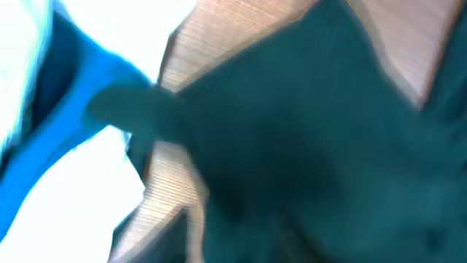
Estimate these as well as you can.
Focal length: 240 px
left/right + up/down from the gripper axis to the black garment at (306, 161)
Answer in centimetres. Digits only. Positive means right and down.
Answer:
7.4, 6.0
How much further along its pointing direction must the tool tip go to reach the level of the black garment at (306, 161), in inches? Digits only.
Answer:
5.2
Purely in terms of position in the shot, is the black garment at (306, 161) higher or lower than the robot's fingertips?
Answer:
higher
